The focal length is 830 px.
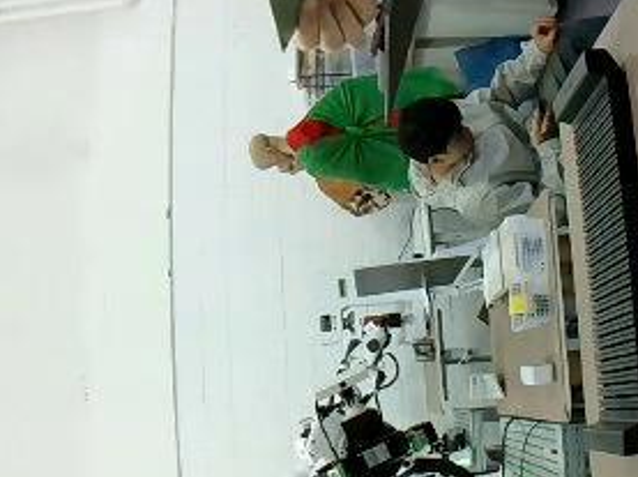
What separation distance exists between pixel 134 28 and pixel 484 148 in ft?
13.025

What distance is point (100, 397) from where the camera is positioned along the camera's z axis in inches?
211.84

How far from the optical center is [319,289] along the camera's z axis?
217.53 inches

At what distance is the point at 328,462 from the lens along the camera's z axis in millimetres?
1049

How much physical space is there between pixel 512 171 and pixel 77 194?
380.1 cm

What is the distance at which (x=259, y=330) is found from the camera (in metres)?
5.476

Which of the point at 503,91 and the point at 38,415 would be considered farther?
the point at 38,415

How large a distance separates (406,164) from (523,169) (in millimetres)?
1428

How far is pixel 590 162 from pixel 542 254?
1.147 metres

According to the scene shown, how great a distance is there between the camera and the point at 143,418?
17.584 ft

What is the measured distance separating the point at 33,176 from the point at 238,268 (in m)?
1.626

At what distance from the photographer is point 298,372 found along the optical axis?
542.5 centimetres

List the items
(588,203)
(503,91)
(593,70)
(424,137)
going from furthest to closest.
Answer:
(503,91)
(424,137)
(588,203)
(593,70)

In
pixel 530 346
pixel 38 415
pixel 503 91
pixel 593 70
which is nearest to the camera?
pixel 593 70

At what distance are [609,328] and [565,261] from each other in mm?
1083

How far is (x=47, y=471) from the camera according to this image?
17.303ft

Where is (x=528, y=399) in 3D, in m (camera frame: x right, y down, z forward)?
(0.590, 0.457, 2.273)

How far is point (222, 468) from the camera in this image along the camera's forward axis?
17.418ft

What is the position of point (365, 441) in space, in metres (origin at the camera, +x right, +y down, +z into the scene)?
(0.055, 0.252, 1.016)

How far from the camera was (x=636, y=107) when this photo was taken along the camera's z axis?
90.2 centimetres

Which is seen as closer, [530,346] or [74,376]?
[530,346]

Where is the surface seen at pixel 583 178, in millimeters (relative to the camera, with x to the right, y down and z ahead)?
(351, -83, 1069)

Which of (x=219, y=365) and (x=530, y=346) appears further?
(x=219, y=365)
